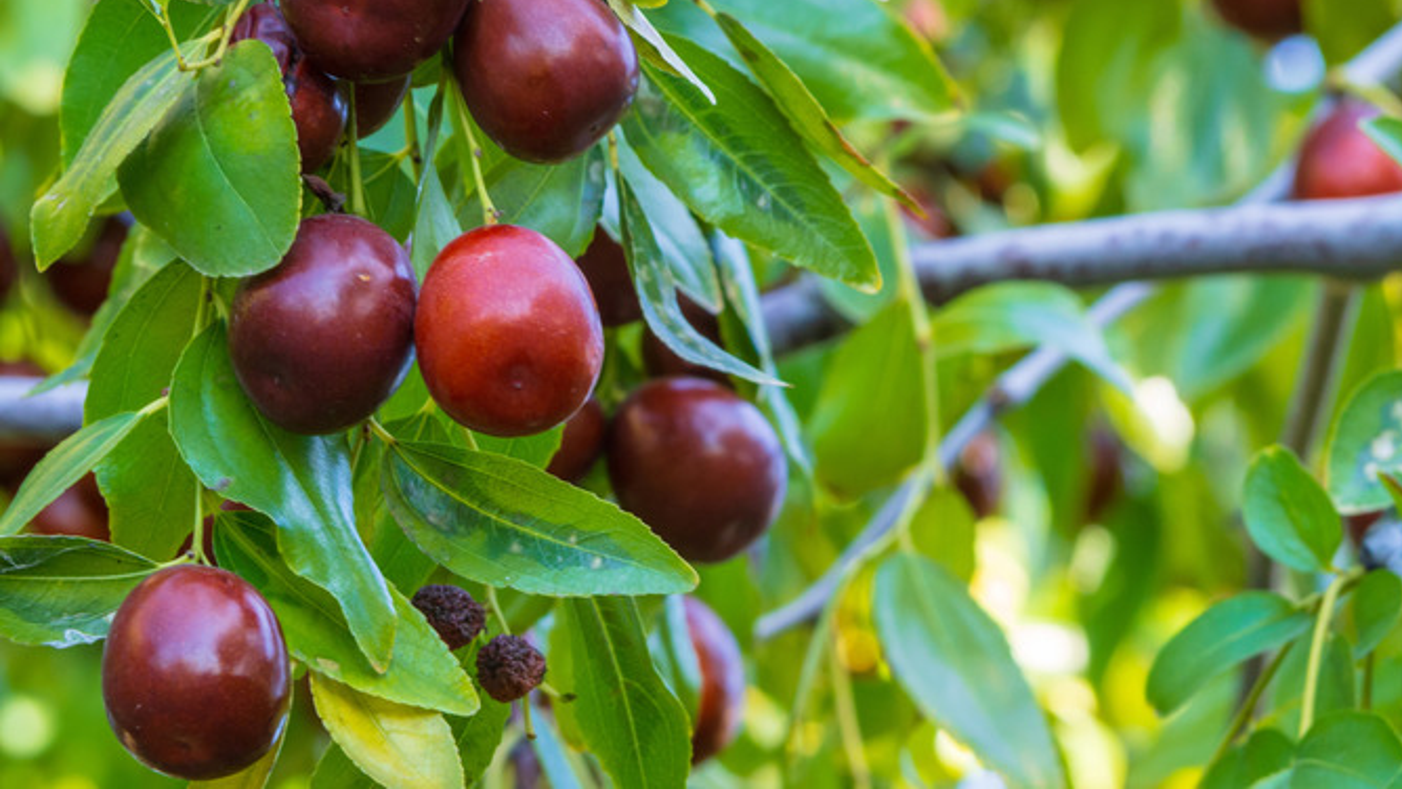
Measure how far the dark red fruit at <326, 326> and the green leaf at <280, 487> are from each other. Reply in plain English.
=> Best guess: 2.1 centimeters.
Distance of the dark red fruit at <326, 326> from the lens? Reply in plain English.
=> Around 32.1 centimeters.
Depth reading at the green leaf at <280, 487>? Reply in plain English.
=> Estimated at 32.7 centimeters.
Would you say the surface at <534, 521> or the surface at <1300, 248> is farther from the camera? Reply in plain English.
=> The more distant is the surface at <1300, 248>.
